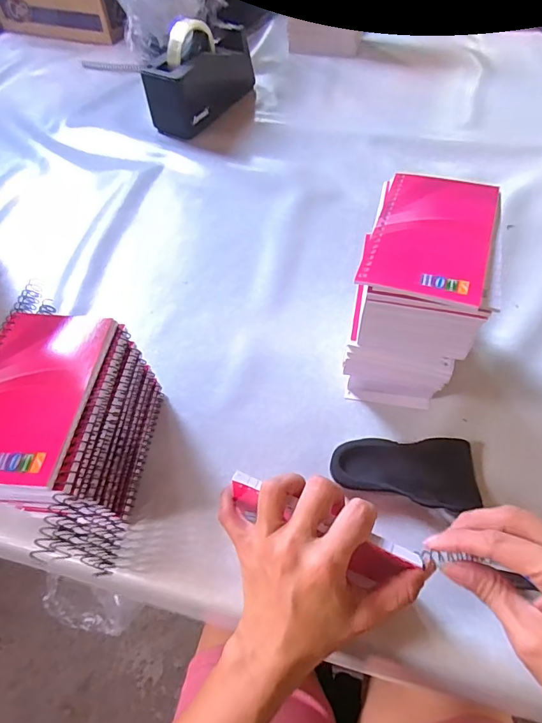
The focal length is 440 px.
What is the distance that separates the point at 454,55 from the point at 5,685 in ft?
5.197

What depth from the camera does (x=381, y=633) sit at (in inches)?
12.33

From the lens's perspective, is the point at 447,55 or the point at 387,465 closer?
the point at 387,465

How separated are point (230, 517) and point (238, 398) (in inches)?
5.64

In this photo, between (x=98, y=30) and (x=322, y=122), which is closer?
(x=322, y=122)

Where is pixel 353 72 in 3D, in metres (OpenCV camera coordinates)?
(0.148, -0.518, 0.782)

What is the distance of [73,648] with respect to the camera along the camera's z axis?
0.980m

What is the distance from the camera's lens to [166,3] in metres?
0.702

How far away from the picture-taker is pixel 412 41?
0.854 metres

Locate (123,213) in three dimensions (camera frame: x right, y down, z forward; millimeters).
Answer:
(-195, -195, 577)

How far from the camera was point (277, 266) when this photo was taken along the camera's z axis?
0.530 m

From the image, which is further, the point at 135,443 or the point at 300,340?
the point at 300,340

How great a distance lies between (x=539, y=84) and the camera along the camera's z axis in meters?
0.735

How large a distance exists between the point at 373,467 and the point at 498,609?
138mm

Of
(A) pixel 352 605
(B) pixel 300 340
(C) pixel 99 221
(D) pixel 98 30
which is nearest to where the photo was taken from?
(A) pixel 352 605

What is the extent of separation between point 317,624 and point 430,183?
0.327 meters

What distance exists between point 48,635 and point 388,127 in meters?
1.247

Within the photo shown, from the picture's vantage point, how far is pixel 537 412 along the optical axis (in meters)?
0.398

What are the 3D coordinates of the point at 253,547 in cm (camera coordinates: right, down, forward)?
(-1.2, 12.2, 28.7)

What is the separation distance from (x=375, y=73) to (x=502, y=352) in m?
0.611

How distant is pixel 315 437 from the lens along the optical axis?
399 mm

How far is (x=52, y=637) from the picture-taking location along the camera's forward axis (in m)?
0.994

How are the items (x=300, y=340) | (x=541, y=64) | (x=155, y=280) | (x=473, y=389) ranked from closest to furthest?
(x=473, y=389)
(x=300, y=340)
(x=155, y=280)
(x=541, y=64)
